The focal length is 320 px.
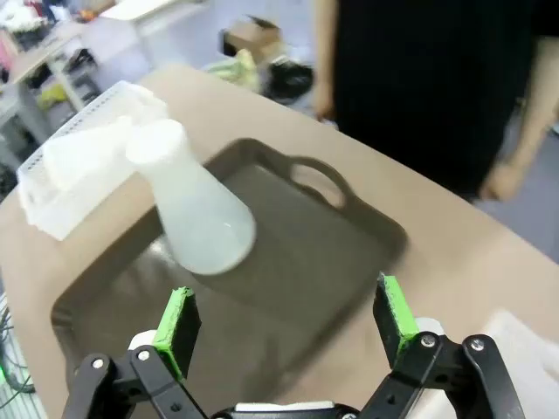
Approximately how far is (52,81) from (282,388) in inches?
171.44

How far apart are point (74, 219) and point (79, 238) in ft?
0.11

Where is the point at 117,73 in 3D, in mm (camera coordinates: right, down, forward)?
(-1724, -1526, 2811)

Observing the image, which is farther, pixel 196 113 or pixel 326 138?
pixel 196 113

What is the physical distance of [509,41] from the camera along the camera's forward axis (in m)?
0.28

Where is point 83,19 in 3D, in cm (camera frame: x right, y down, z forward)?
(-374.2, -376.9, 432.9)

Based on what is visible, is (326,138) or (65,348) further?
(326,138)

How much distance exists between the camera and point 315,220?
38.2cm

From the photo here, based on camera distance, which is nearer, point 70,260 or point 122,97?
point 70,260

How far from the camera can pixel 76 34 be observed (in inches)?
55.09

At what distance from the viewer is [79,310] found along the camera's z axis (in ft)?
1.19

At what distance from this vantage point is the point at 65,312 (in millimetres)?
349

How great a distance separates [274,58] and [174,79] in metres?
1.57

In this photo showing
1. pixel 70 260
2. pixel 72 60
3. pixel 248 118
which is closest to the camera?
pixel 70 260

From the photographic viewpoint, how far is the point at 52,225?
40.7cm

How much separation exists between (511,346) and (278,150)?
0.39m

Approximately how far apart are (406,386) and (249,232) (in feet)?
0.98

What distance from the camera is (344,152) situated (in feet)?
1.43

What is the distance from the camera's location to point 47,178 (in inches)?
20.55

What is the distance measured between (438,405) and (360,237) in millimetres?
207

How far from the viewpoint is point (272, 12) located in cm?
196.8

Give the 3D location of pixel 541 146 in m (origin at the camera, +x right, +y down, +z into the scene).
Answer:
(1.554, -0.426, 1.393)

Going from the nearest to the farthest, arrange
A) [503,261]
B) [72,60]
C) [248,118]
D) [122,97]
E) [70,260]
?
[503,261]
[70,260]
[248,118]
[122,97]
[72,60]
